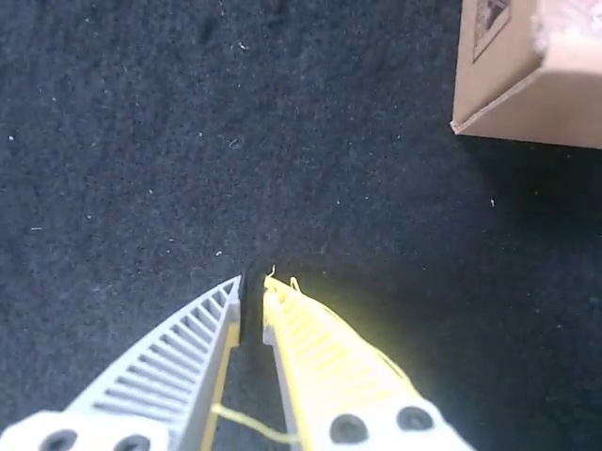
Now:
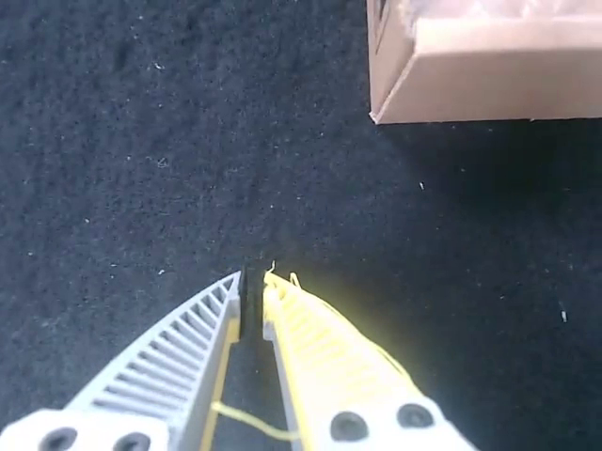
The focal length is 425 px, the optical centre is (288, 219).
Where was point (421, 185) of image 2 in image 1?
[492, 201]
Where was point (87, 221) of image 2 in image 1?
[150, 192]
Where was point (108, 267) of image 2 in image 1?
[166, 241]
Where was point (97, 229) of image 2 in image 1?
[159, 201]
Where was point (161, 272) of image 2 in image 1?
[218, 253]
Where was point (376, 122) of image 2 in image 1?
[456, 132]
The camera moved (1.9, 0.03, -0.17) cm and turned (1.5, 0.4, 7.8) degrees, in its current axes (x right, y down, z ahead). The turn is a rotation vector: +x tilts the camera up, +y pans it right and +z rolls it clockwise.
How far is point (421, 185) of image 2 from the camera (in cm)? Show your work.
Same point in image 1: (492, 201)
Lens distortion: small
Corrected for the turn = (492, 201) rotated by (-1.5, -0.4, -7.8) degrees = (484, 185)
Parallax in x = 484 − 421 = 63 px
Pixels from centre = 484 − 288 = 196 px
Depth = (focal length × move right − pixels from centre × move ahead) / parallax = (425 × 1.9 − 196 × (-0.17)) / 63 = (807.5 − (-33.32)) / 63 = 840.82 / 63 = 13.3 cm
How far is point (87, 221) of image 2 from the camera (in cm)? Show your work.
Same point in image 1: (150, 192)
Lens distortion: small
Corrected for the turn = (150, 192) rotated by (-1.5, -0.4, -7.8) degrees = (145, 222)
Parallax in x = 145 − 87 = 58 px
Pixels from centre = 145 − 288 = -143 px
Depth = (focal length × move right − pixels from centre × move ahead) / parallax = (425 × 1.9 − (-143) × (-0.17)) / 58 = (807.5 − 24.31) / 58 = 783.19 / 58 = 13.5 cm
